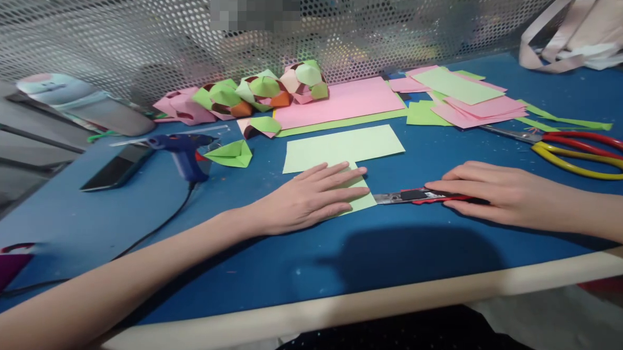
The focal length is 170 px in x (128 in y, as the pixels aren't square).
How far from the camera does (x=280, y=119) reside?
426mm

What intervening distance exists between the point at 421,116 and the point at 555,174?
234 mm

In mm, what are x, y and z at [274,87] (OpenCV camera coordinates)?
(-76, -260, 402)

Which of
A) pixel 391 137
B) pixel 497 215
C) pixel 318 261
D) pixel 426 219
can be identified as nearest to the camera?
pixel 497 215

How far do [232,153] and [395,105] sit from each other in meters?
0.36

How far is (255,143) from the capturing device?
40.5cm

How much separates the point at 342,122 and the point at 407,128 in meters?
0.14

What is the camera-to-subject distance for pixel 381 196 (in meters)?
0.21

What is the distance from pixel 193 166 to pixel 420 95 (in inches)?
19.42

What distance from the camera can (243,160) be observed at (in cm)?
37.2

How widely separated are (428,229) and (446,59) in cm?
59.1

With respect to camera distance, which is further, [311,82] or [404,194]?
[311,82]

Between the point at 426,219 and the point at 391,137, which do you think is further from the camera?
the point at 391,137

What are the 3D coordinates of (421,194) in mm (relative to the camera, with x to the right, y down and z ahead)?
(138, 34, 183)

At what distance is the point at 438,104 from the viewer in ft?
0.93

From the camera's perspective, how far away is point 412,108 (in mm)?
303

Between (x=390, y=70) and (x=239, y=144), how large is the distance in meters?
0.49

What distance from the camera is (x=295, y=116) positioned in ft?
1.36

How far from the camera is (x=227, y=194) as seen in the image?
330 millimetres

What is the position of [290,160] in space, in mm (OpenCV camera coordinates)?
(-33, -37, 325)

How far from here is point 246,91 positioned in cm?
41.8

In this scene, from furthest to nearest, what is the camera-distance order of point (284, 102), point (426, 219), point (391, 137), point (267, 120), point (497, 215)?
point (284, 102) → point (267, 120) → point (391, 137) → point (426, 219) → point (497, 215)

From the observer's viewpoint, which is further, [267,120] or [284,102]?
[284,102]
